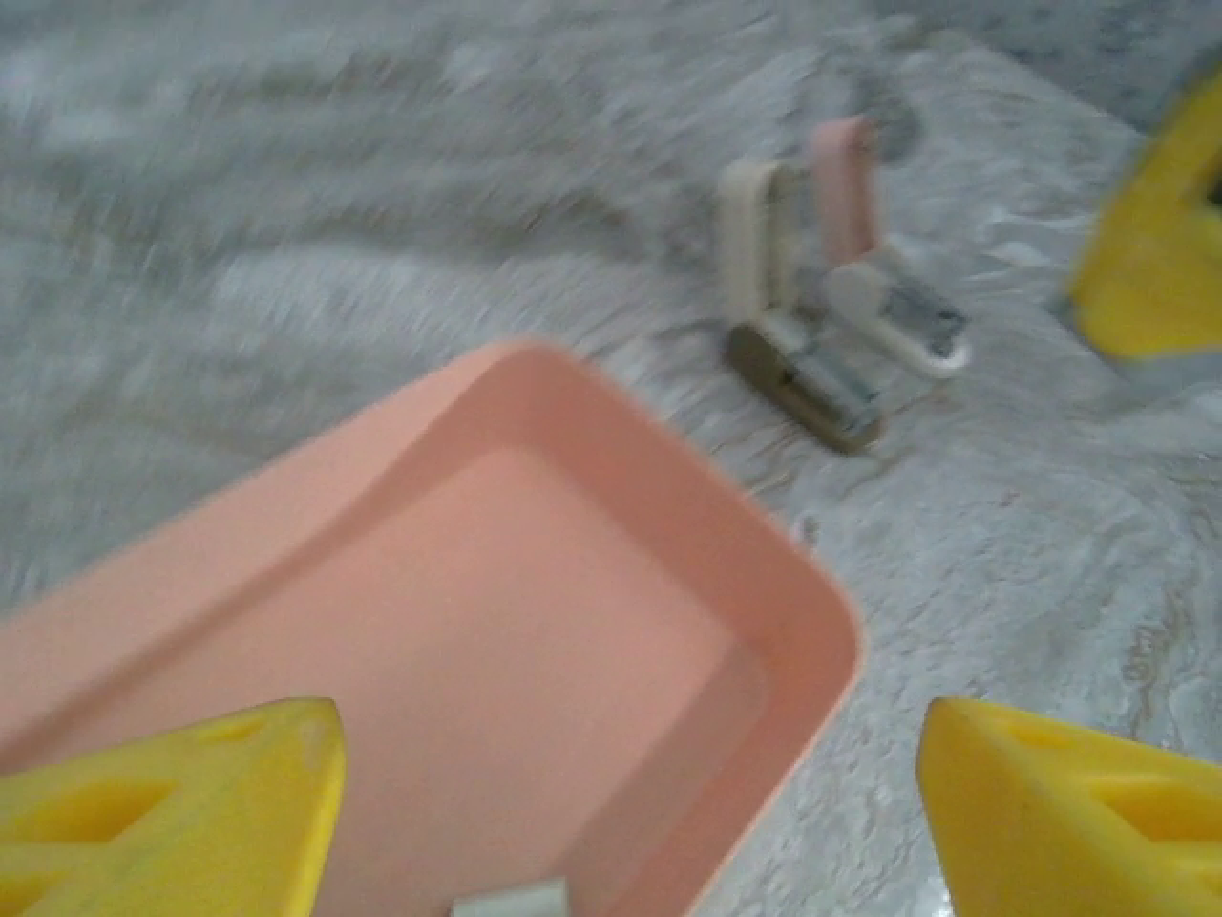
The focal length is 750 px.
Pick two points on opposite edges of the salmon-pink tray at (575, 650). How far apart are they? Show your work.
Real size ≈ 13.3 cm
Opposite edges: (206, 503), (713, 873)
Size in pixels = √((713 − 206)² + (873 − 503)²) = 628 px
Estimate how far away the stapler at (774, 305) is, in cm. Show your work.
Real size ≈ 10.1 cm
Opposite edges: (726, 170), (824, 442)
Size in pixels = √((824 − 726)² + (442 − 170)²) = 289 px
Depth = focal length × real size ÷ size in pixels = 750 × 10.1 ÷ 289 = 26.2 cm
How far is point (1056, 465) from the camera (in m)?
0.298
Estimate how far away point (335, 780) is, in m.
0.091
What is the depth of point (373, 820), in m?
0.174
